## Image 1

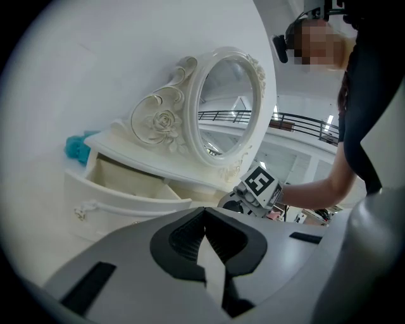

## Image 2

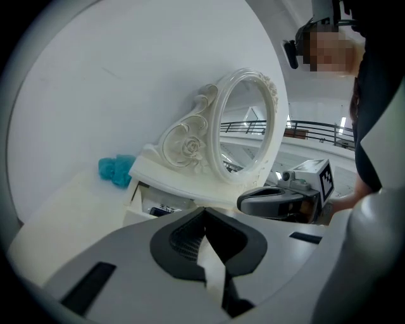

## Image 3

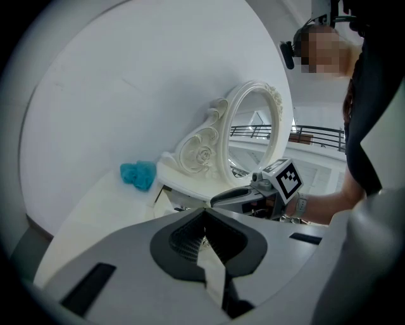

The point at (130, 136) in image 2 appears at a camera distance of 24.0 centimetres.
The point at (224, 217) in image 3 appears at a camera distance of 7.9 centimetres.
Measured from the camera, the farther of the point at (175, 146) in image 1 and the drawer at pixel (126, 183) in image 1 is the point at (175, 146) in image 1.
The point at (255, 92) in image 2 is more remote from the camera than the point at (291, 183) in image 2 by 33.3 centimetres.
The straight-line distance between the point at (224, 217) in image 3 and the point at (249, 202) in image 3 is 11.3 centimetres.
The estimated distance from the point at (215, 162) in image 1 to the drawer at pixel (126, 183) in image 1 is 36.5 centimetres.
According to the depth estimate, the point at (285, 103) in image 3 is 56.3 centimetres from the camera.
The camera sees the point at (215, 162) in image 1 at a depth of 45.4 centimetres.
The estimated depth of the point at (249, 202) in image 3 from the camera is 16.5 centimetres.
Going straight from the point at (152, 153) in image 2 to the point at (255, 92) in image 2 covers 65.8 centimetres.
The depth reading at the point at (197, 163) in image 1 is 39.9 centimetres.
